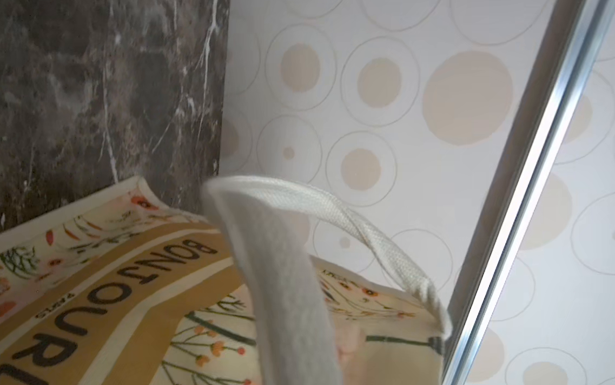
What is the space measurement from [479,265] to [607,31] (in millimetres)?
285

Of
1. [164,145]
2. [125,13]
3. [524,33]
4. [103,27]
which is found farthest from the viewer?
[524,33]

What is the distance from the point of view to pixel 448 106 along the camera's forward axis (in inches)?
19.50

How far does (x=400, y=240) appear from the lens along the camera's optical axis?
55.3 cm

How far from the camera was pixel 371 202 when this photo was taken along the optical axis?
552 millimetres

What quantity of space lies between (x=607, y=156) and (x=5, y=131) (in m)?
0.603

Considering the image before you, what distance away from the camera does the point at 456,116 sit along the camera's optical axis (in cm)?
49.6

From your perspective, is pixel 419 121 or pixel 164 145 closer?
pixel 164 145

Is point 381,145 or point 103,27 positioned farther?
point 381,145

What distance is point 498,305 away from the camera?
20.96 inches

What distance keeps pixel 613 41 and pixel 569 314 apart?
1.061ft

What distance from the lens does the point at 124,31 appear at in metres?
0.329

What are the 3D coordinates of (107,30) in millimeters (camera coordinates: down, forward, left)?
(-123, 311, 166)

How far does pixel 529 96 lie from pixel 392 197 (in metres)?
0.199

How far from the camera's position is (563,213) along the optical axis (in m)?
0.486

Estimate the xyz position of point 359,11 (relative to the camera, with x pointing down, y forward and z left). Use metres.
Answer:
(-0.212, 0.498, -0.066)

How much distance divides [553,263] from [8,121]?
0.608m

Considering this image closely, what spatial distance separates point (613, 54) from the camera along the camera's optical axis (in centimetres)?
43.9

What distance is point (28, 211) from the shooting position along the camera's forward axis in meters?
0.263

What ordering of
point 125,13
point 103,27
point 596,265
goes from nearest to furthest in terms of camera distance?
1. point 103,27
2. point 125,13
3. point 596,265

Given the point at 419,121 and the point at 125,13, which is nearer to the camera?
the point at 125,13

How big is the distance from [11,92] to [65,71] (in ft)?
0.148

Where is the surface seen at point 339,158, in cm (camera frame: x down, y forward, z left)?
(-4.4, 54.9, -4.7)
